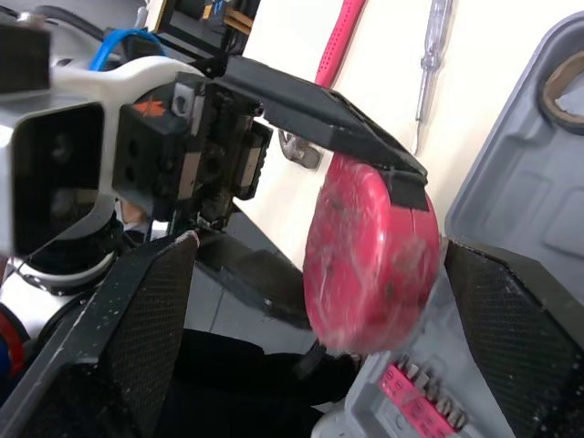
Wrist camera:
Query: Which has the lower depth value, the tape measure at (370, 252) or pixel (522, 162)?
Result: Comparing the tape measure at (370, 252) and pixel (522, 162), the smaller distance from the camera belongs to the tape measure at (370, 252).
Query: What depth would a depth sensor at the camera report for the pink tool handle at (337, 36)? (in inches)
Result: The distance from the camera to the pink tool handle at (337, 36) is 13 in.
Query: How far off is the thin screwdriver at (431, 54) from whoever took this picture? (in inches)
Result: The range from the camera to the thin screwdriver at (431, 54) is 10 in.
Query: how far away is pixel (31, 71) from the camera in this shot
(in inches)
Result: In this image, the depth of pixel (31, 71) is roughly 4 in.
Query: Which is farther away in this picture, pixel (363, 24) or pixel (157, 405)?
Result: Between pixel (363, 24) and pixel (157, 405), the greater distance from the camera belongs to pixel (363, 24).
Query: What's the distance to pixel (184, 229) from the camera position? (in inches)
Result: The camera is separated from pixel (184, 229) by 6 in.
